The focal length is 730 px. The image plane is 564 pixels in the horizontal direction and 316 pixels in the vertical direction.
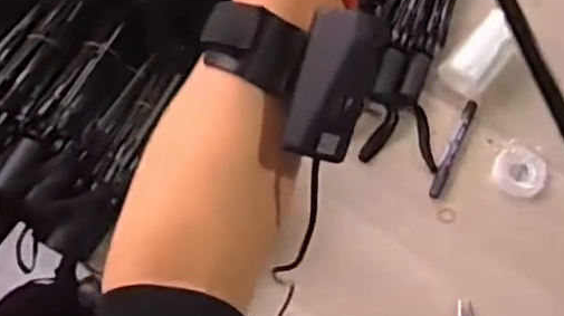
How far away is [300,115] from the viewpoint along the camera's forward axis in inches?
13.26

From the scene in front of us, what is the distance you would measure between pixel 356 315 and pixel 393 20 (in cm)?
34.7

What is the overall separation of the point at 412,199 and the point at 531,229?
0.453 ft

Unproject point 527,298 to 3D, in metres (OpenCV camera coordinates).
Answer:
(0.274, 0.157, 0.799)

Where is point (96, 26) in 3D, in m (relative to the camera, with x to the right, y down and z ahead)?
(-0.208, -0.148, 0.826)

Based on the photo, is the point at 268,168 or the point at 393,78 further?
the point at 393,78

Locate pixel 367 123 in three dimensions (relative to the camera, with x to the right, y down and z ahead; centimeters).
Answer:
(10.4, -4.2, 87.7)

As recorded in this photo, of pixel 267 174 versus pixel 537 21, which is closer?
pixel 267 174

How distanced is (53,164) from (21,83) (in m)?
0.092

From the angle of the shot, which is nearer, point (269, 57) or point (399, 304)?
point (269, 57)

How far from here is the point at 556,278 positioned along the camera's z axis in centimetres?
79.9

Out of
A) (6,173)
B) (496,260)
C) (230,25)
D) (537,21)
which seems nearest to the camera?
(230,25)

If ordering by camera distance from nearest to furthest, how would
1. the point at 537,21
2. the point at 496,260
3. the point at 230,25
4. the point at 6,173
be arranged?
the point at 230,25
the point at 6,173
the point at 496,260
the point at 537,21

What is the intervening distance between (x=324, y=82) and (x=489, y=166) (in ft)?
1.854

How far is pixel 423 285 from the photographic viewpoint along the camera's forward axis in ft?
2.674

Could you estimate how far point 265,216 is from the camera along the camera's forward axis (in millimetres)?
367

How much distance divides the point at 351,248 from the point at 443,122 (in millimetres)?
191

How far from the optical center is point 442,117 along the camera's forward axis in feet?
2.868

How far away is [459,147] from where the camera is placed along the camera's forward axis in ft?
2.805

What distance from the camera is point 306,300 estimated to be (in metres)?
0.818

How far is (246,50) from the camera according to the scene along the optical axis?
347 mm

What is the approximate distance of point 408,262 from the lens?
0.826 m

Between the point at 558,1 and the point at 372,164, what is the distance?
1.091ft
